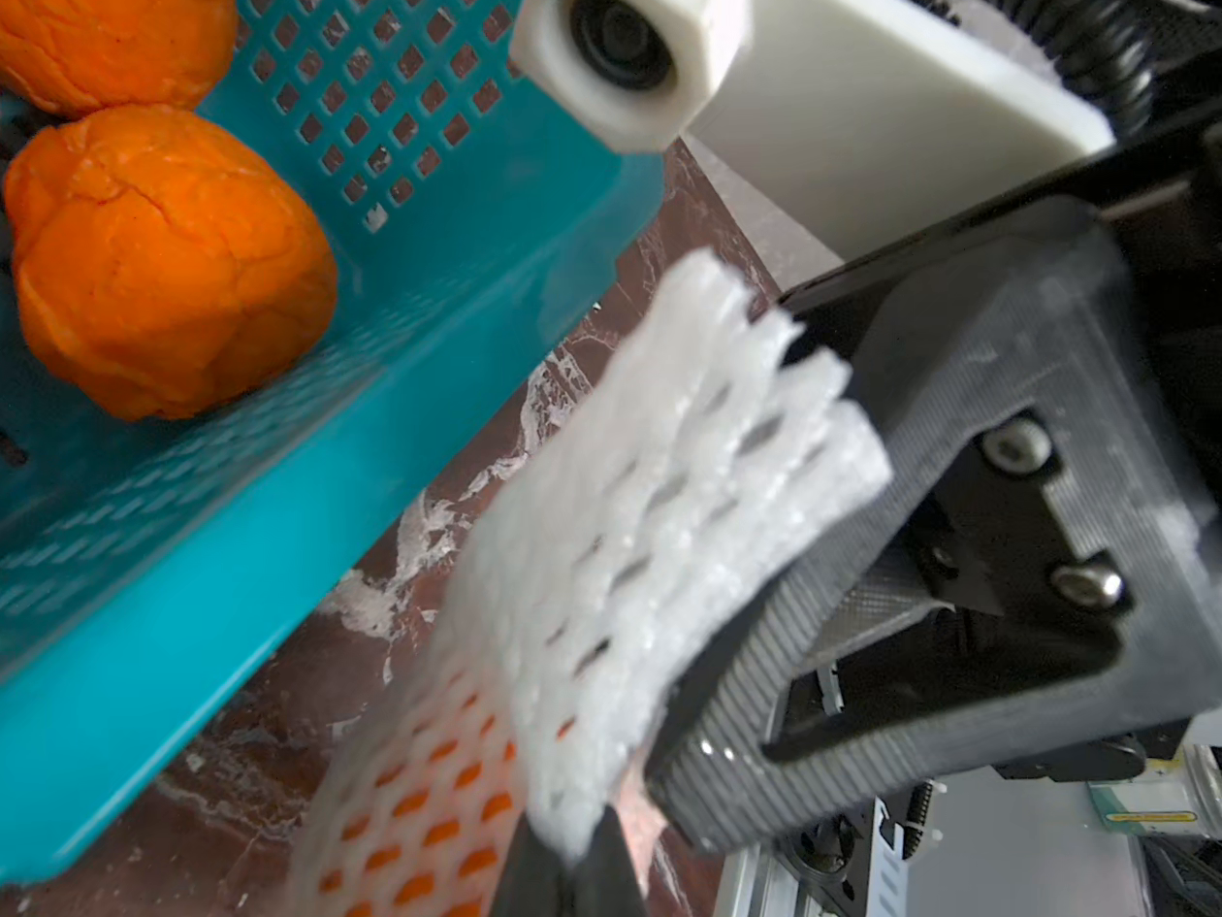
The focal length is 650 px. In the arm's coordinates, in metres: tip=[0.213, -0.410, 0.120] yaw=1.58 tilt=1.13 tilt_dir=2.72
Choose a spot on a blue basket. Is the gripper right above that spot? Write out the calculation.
Blue basket: pixel (124, 664)
Spot straight below the gripper: (570, 839)
Offset right in the image ~ -0.061 m
Offset up in the image ~ 0.015 m
Image right, in the arm's axes = (cos(yaw), sin(yaw)) = (cos(1.58), sin(1.58)) = (-0.009, 1.000)
Image up, in the arm's axes = (-sin(yaw), cos(yaw)) = (-1.000, -0.009)
Move = offset right * image right + offset up * image up = -0.061 * (-0.009, 1.000) + 0.015 * (-1.000, -0.009) = (-0.014, -0.061) m
Target = tip + move = (0.213, -0.410) + (-0.014, -0.061) = (0.199, -0.471) m
Length of the move = sqrt((-0.014)**2 + (-0.061)**2) = 0.063 m
Lined up (within 0.02 m)? 0.063 >= 0.02, so no
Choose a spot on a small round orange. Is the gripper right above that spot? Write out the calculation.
Small round orange: pixel (170, 251)
Spot straight below the gripper: (570, 839)
Offset right in the image ~ -0.068 m
Offset up in the image ~ 0.095 m
Image right, in the arm's axes = (cos(yaw), sin(yaw)) = (cos(1.58), sin(1.58)) = (-0.009, 1.000)
Image up, in the arm's axes = (-sin(yaw), cos(yaw)) = (-1.000, -0.009)
Move = offset right * image right + offset up * image up = -0.068 * (-0.009, 1.000) + 0.095 * (-1.000, -0.009) = (-0.094, -0.069) m
Target = tip + move = (0.213, -0.410) + (-0.094, -0.069) = (0.119, -0.479) m
Length of the move = sqrt((-0.094)**2 + (-0.069)**2) = 0.117 m
Lined up (within 0.02 m)? 0.117 >= 0.02, so no
